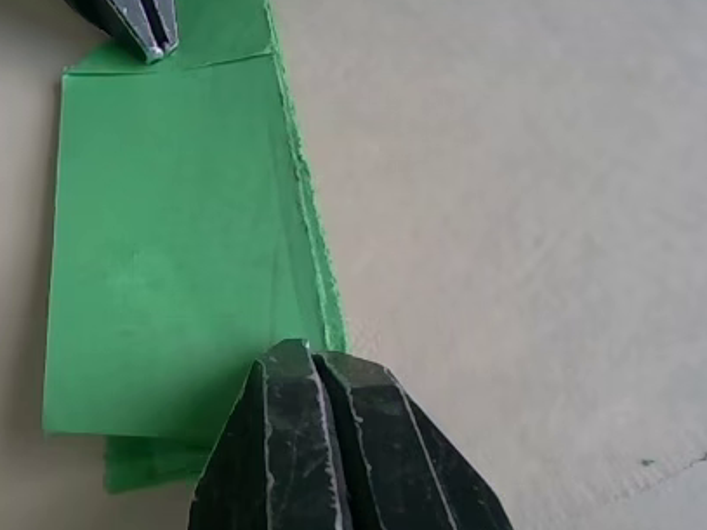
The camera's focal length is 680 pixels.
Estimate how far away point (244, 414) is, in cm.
7.7
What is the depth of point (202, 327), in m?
0.110
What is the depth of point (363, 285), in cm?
11.1
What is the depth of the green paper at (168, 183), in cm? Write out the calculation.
Physical size ≈ 4.6 cm
Endpoints: (57, 177), (312, 192)
Apparent size = √((312 - 57)² + (192 - 177)²) = 255 px
Distance from the camera = focal length · physical size / apparent size = 680 · 4.6 / 255 = 12.3 cm
